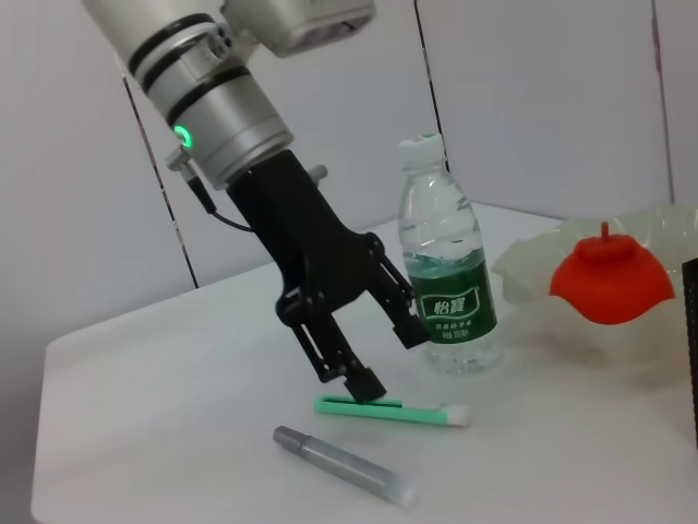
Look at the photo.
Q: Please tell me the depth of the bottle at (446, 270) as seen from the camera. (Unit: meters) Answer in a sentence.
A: That's 0.464 meters.
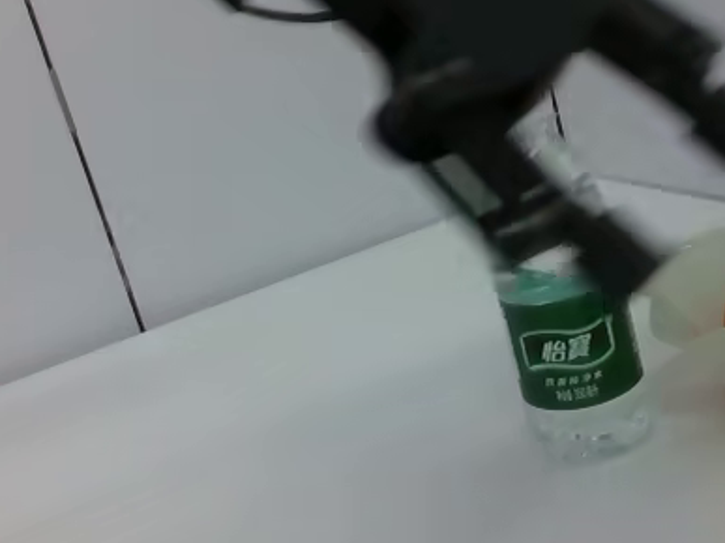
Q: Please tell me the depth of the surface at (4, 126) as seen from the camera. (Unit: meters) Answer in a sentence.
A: That's 0.877 meters.
